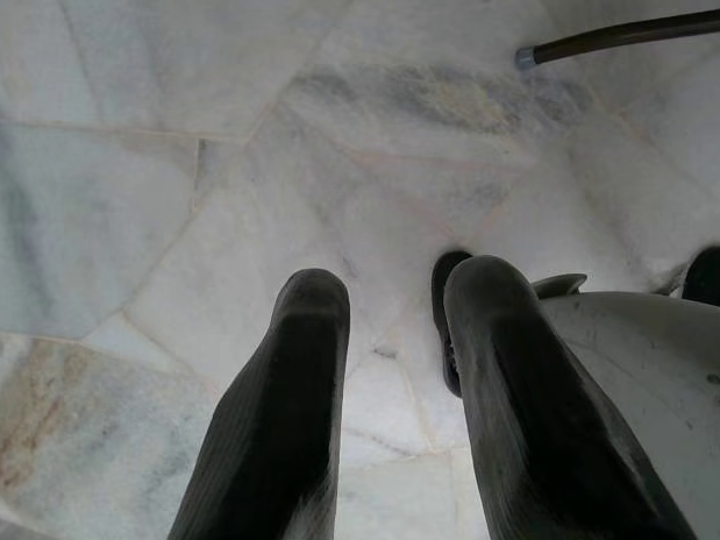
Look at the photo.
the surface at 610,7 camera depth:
23.4 inches
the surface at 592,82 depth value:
23.8 inches
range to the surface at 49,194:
27.2 inches
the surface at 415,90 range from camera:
24.6 inches
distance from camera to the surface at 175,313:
27.0 inches
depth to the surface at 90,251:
27.2 inches
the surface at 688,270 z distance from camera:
24.3 inches
